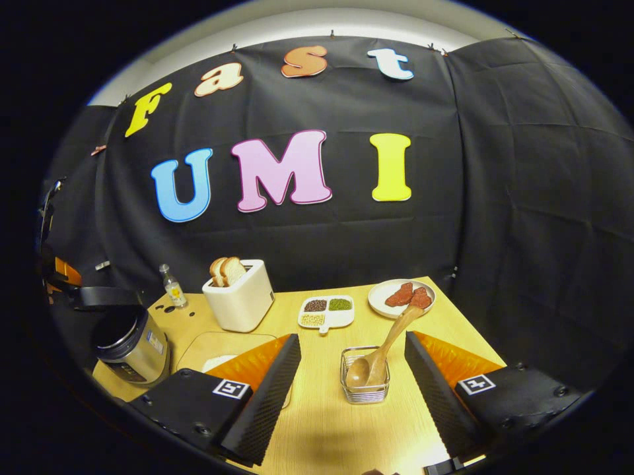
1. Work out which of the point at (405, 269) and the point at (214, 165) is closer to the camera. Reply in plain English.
The point at (214, 165), it seems.
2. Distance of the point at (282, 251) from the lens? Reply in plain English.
The depth is 816mm.
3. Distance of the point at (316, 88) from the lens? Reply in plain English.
Roughly 672mm from the viewpoint.
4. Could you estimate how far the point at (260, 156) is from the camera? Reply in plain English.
It's 723mm away.
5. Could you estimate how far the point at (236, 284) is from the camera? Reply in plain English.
512mm, roughly.
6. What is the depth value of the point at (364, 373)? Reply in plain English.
About 269mm.
